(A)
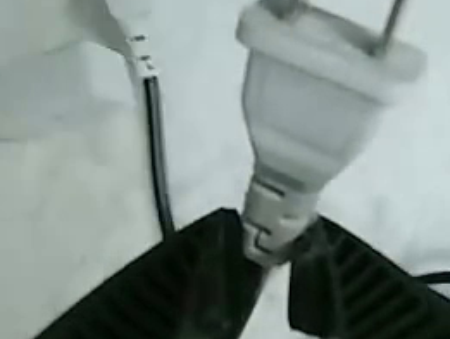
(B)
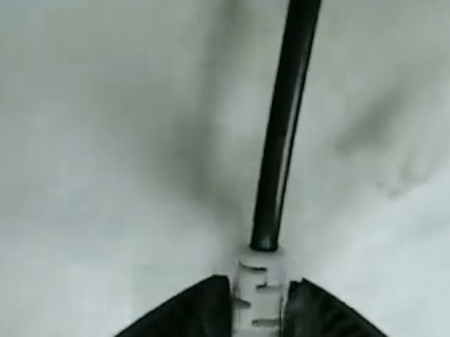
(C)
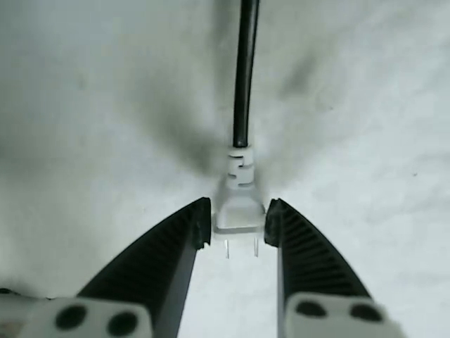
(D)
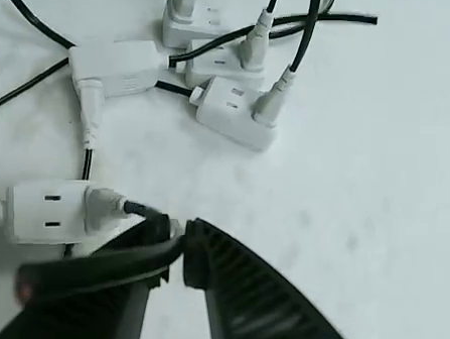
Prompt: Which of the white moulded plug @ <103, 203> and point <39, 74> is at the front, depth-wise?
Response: The white moulded plug @ <103, 203>.

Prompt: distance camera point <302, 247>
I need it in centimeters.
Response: 25 cm.

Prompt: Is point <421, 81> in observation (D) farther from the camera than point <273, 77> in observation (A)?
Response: Yes.

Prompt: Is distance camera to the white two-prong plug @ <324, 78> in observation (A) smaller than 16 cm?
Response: Yes.

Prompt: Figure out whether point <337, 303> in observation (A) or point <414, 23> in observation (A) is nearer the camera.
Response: Point <337, 303> in observation (A).

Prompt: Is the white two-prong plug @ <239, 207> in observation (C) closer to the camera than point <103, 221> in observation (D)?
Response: Yes.

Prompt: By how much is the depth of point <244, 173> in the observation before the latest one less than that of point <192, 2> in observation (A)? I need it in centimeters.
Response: 17 cm.

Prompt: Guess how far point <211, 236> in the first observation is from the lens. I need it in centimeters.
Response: 13 cm.

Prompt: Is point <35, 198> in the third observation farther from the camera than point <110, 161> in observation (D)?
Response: No.

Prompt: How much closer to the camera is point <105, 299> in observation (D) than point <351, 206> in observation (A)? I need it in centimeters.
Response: 18 cm.

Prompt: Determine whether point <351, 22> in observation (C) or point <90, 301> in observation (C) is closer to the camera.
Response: Point <90, 301> in observation (C).

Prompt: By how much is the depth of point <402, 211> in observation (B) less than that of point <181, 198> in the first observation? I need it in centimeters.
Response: 15 cm.

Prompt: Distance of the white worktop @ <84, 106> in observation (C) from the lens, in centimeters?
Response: 12 cm.

